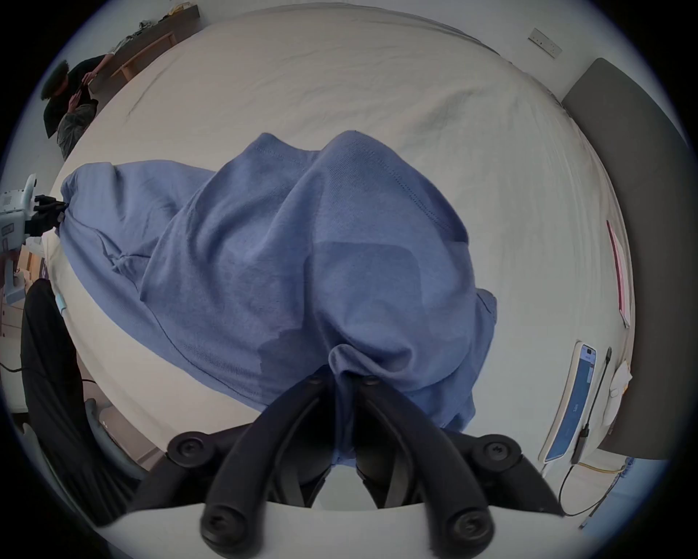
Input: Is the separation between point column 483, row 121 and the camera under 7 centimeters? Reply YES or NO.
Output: NO.
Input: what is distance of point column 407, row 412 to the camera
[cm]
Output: 6.4
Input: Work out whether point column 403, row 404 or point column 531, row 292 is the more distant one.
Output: point column 531, row 292
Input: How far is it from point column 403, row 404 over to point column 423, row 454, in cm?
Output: 2.5
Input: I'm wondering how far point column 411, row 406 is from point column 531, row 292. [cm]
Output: 17.4
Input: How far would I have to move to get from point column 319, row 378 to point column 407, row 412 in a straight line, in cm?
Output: 4.5
